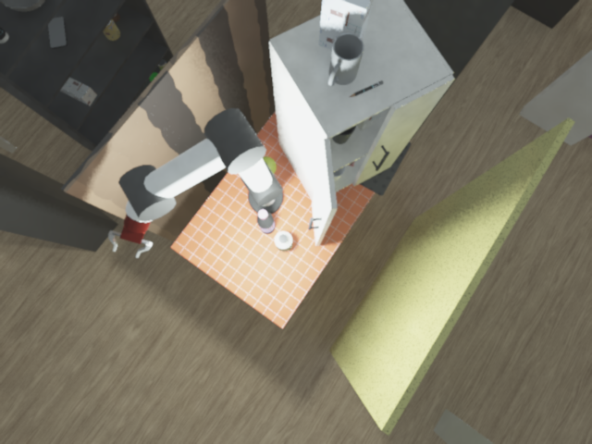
**What's the depth to the mug at <341, 67>? Report lengths in feet. Tell me briefly.**
I'd say 2.7 ft.

**Given point <473, 241> and the bottle at <265, 222>, return the one closer to the camera. Tell me briefly.**
Looks like point <473, 241>.

**Let me know the depth of point <433, 171>. Report lengths in feet. Tell me briefly.**
It's about 7.7 ft away.

**Can you see whether point <476, 205> or point <539, 415> is farther from the camera? Tell me briefly.**
Point <539, 415> is further away.

**Along the viewing direction, how far away is point <154, 279>? Report lengths in feet. Tell me briefly.**
I'd estimate 7.3 ft.

**Work out how far point <509, 281> is from the camera's viewpoint. Report lengths in feet. Tell me briefly.**
7.3 ft.

**Estimate depth: point <392, 160>. Report lengths in feet. Tell me briefly.**
About 4.7 ft.

